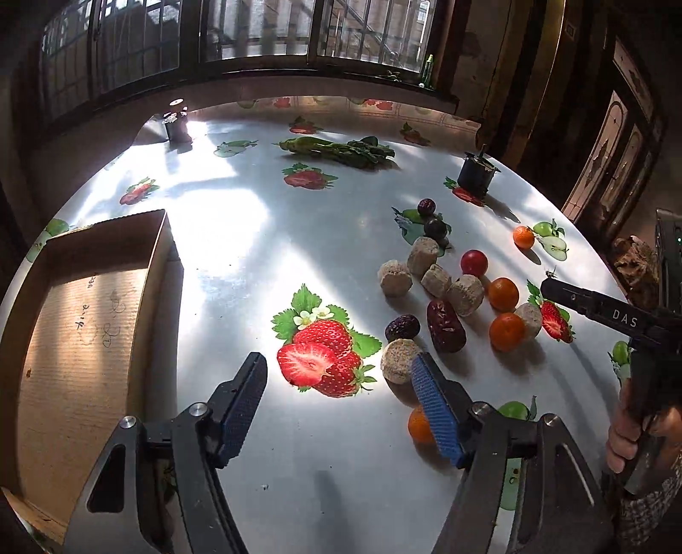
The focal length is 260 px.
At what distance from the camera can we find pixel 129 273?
0.194 metres

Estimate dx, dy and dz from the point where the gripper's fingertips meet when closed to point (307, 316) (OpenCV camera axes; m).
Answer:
(-0.024, -0.012, 0.067)

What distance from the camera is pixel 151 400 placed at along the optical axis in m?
0.133

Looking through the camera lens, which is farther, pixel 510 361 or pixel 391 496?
pixel 510 361

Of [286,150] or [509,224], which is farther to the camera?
[286,150]

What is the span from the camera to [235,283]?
0.685 feet

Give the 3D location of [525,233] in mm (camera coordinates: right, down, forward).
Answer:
(259, -74, 293)

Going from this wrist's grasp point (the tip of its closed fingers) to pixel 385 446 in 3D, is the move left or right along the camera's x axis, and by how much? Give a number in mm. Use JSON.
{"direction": "right", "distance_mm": 29}

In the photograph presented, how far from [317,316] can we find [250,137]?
1.462 ft

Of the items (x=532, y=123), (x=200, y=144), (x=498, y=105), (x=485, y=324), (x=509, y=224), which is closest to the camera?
(x=485, y=324)

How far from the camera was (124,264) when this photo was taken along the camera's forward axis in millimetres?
200

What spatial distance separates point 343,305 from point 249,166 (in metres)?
0.282

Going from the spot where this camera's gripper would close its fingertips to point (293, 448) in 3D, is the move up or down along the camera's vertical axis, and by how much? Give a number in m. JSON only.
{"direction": "down", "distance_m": 0.062}

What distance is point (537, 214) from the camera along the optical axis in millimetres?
375

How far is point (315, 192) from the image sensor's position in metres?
0.315

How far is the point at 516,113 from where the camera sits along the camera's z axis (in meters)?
0.901

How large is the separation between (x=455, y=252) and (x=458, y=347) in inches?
5.28

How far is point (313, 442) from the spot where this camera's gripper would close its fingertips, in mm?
62

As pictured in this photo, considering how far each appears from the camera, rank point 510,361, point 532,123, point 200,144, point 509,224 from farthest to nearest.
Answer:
point 532,123
point 200,144
point 509,224
point 510,361

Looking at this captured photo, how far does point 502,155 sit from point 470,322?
138.7 centimetres

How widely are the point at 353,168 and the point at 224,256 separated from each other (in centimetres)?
25.5

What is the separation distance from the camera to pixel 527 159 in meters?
0.976

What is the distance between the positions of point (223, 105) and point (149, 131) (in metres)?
0.193

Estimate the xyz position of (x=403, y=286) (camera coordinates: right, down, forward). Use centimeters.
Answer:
(5.2, 0.0, 21.0)

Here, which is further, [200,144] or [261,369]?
[200,144]

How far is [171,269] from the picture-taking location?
0.685ft

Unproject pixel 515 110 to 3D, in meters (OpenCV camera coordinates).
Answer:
(0.919, -0.919, 0.897)
